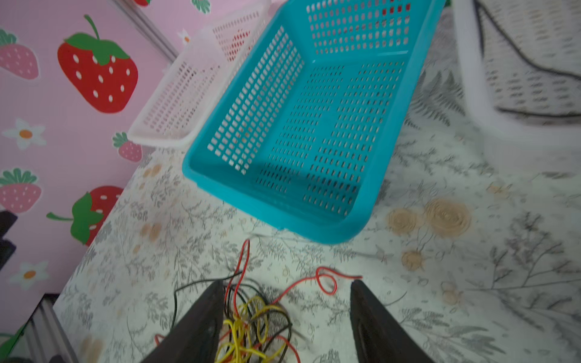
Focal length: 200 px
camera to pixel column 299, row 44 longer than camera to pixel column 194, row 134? Yes.
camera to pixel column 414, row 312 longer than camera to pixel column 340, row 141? No.
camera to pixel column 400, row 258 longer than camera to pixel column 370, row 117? No.
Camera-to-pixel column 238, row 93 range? 12.9 inches.
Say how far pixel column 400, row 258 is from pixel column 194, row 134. 12.4 inches.
